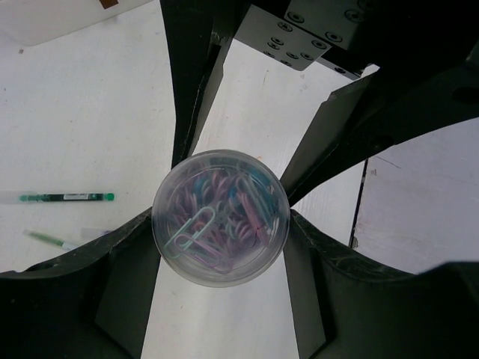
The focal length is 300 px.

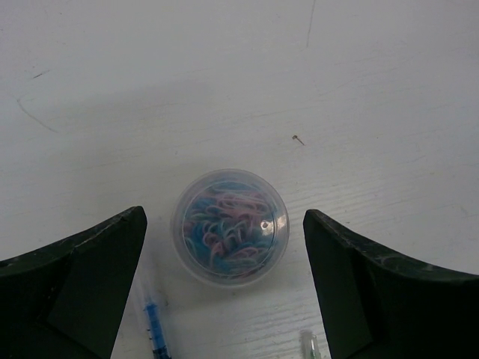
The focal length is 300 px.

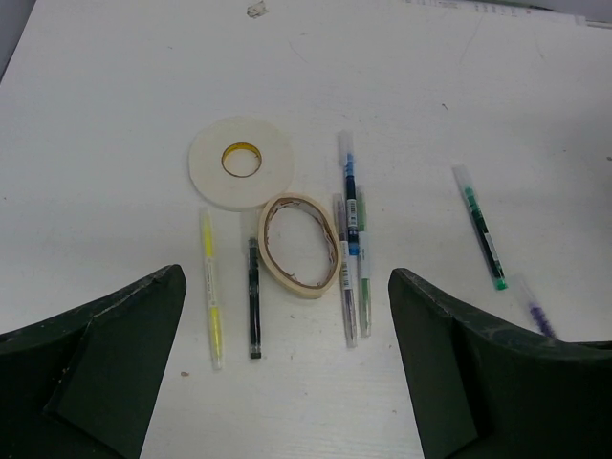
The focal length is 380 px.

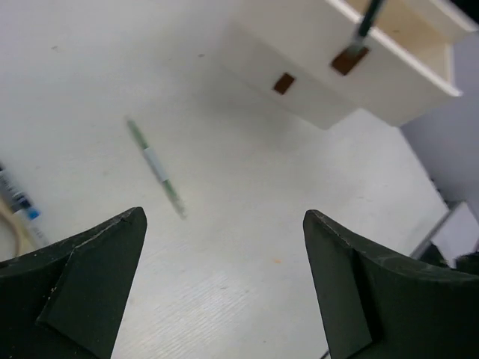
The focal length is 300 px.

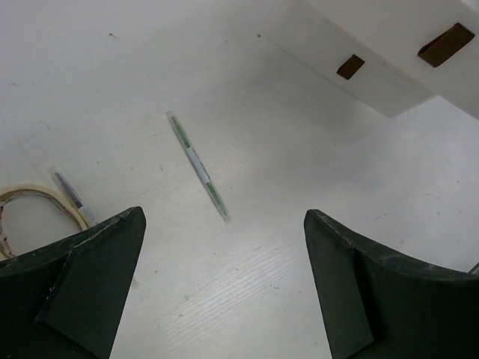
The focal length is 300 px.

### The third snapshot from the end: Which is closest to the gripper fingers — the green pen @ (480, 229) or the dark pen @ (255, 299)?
The jaws are nearer to one of the green pen @ (480, 229) and the dark pen @ (255, 299), namely the dark pen.

